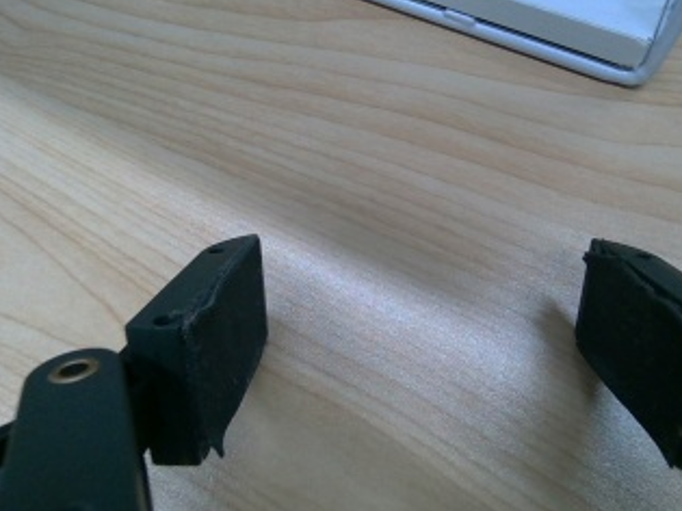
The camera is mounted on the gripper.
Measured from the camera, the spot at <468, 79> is 13.9 centimetres away.
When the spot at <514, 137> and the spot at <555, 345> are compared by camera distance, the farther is the spot at <514, 137>.
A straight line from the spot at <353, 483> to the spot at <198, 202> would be 7.7 centimetres long.
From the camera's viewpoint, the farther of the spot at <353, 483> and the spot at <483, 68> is the spot at <483, 68>.
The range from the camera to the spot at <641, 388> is 6.9 centimetres.
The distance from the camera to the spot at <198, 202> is 12.4 centimetres.
